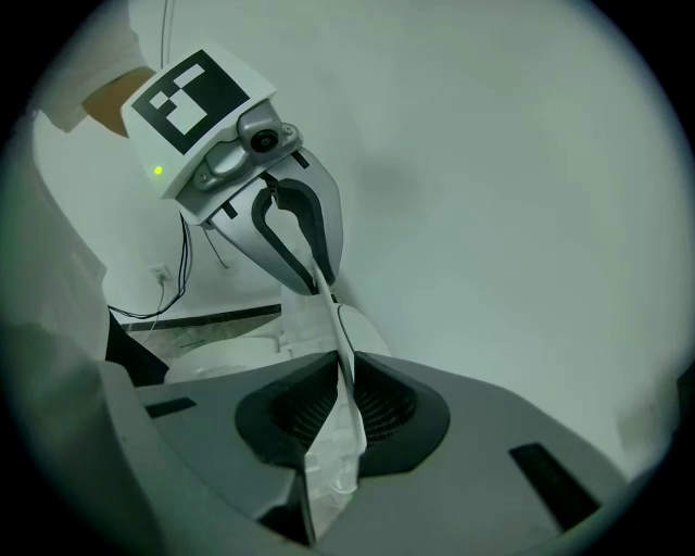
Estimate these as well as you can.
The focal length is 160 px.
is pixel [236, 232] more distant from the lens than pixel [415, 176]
nope

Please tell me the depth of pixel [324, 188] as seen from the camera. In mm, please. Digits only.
115

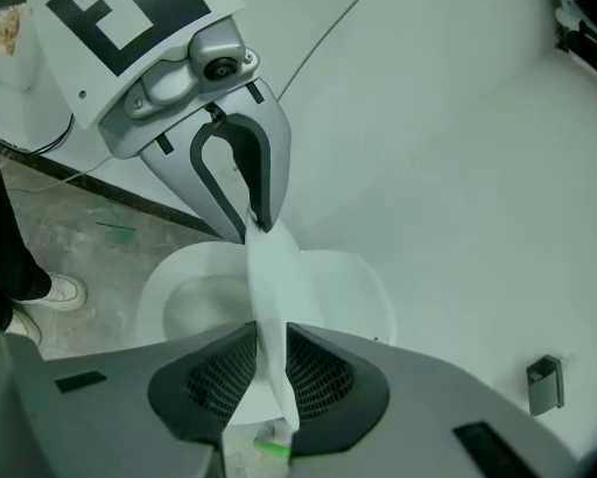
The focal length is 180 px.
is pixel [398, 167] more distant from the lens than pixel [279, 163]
yep

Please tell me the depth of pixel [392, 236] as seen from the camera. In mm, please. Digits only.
792

